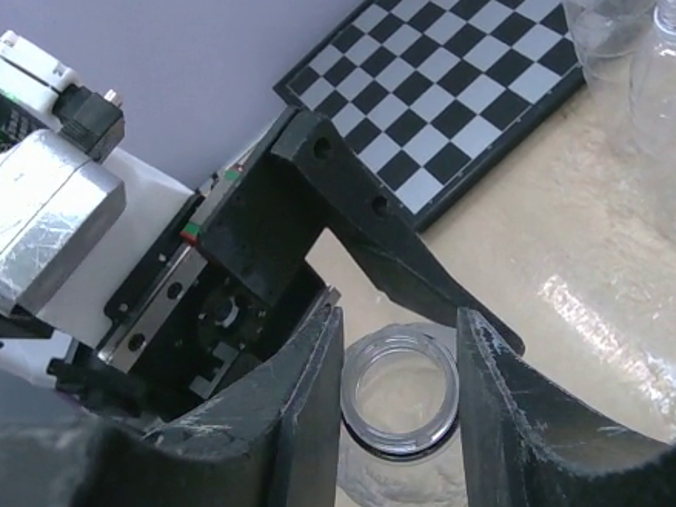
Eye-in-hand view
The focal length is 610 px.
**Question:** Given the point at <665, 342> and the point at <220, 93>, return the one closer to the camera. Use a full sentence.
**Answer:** Comparing the point at <665, 342> with the point at <220, 93>, the nearer to the camera is the point at <665, 342>.

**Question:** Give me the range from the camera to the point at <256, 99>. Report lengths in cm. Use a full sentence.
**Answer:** The camera depth at the point at <256, 99> is 75.6 centimeters.

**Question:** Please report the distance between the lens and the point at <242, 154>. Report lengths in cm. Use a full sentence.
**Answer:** From the viewpoint of this photo, the point at <242, 154> is 78.1 centimeters away.

